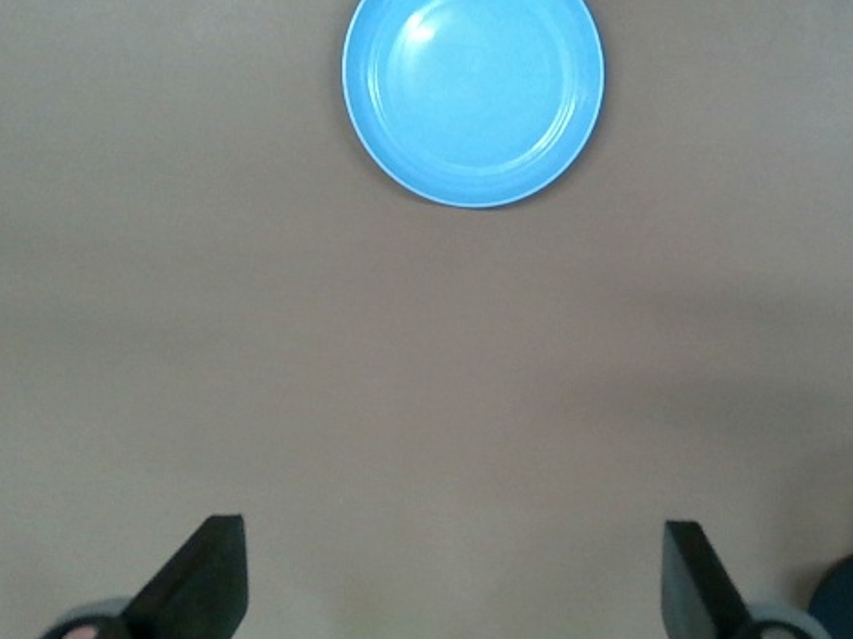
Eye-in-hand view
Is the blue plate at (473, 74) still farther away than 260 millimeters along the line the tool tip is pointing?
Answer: Yes
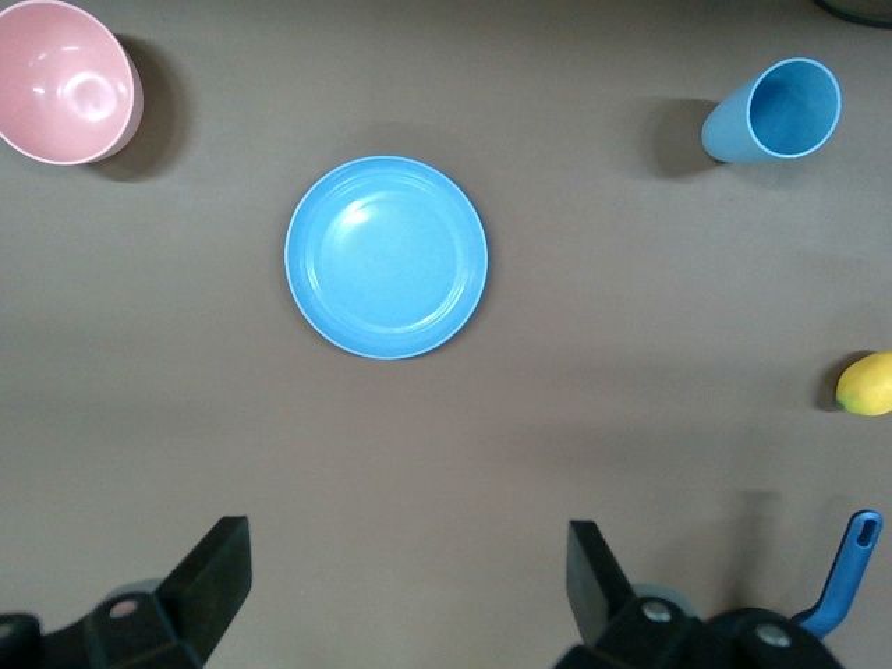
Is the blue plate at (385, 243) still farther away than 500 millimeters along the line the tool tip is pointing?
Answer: No
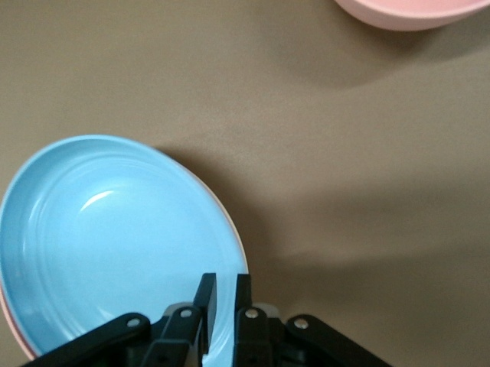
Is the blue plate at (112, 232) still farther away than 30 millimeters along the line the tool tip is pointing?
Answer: Yes
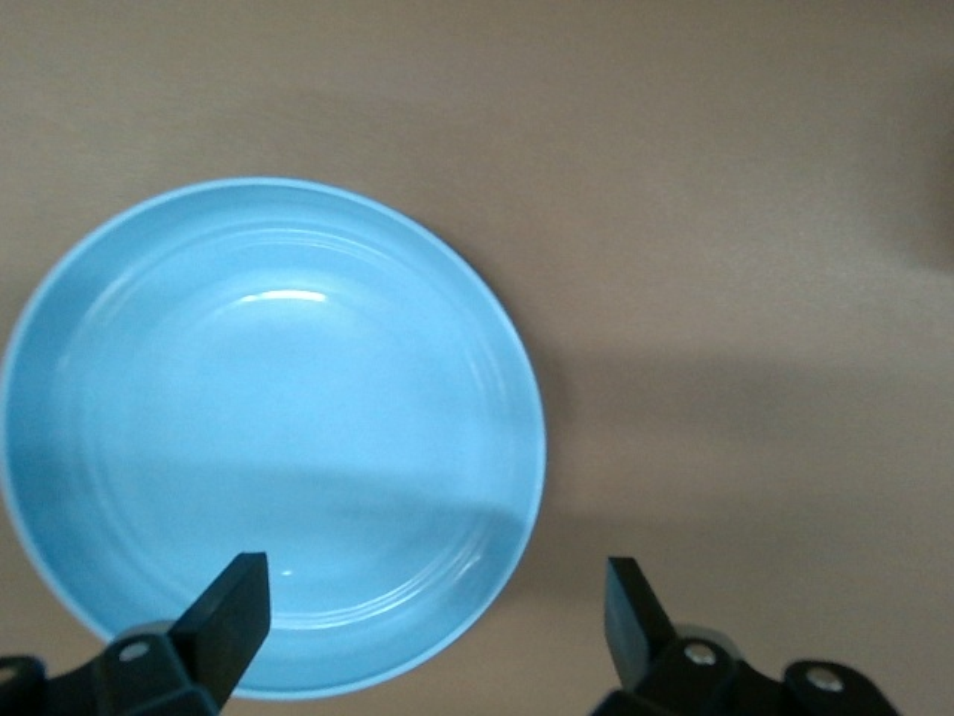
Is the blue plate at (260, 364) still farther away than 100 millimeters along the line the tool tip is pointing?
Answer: No
